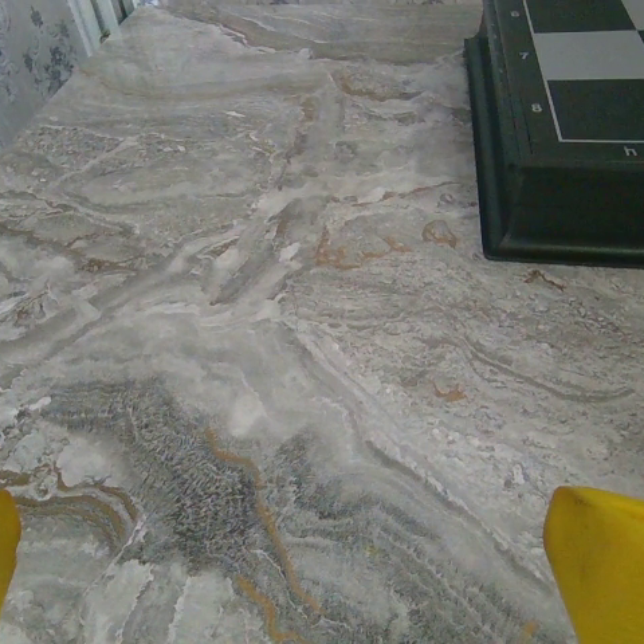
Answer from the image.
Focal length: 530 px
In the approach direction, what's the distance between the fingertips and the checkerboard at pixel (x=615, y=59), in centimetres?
16.3
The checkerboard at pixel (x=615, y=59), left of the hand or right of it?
right
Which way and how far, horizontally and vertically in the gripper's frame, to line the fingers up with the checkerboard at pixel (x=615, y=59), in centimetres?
13.3 to the right; 7.7 up
